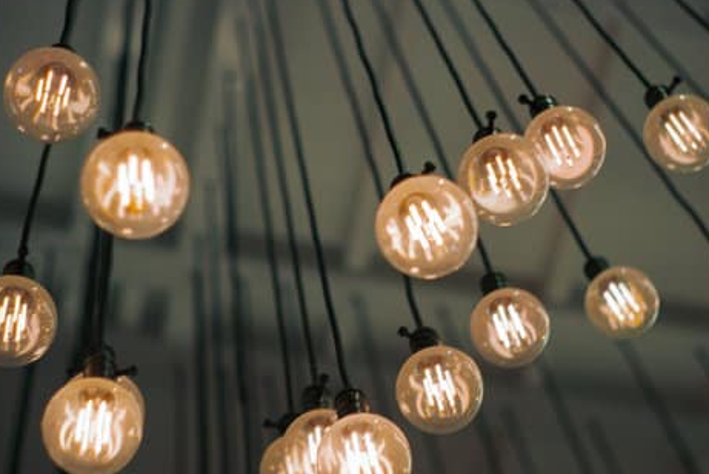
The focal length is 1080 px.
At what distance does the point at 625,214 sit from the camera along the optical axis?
25.7 feet

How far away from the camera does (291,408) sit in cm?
314

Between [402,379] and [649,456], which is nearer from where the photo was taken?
[402,379]

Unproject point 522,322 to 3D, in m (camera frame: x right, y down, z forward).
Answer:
(0.48, 0.24, 3.10)

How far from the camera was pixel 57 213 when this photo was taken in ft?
24.9

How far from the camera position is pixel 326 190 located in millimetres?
7738

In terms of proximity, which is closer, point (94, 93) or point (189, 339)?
point (94, 93)

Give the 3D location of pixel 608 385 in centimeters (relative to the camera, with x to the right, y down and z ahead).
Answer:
(209, 122, 888)

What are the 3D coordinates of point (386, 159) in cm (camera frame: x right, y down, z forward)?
(22, -53, 745)

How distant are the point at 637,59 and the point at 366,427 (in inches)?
196

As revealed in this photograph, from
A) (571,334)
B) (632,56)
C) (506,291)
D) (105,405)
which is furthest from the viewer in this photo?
(571,334)

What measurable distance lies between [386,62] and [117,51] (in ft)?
5.63

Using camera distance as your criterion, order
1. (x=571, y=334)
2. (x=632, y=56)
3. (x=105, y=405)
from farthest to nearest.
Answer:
(x=571, y=334) > (x=632, y=56) > (x=105, y=405)

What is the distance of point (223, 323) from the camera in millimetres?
8883

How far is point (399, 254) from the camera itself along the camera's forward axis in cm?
256

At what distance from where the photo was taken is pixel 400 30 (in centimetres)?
698

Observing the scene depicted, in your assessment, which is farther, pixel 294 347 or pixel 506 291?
pixel 294 347

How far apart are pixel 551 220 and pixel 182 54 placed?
2922 millimetres

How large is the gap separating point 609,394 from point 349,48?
380 centimetres

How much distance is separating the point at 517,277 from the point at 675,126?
190 inches

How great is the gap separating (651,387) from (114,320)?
4.31m

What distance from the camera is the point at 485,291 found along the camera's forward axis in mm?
3236

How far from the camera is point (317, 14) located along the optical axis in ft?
22.5
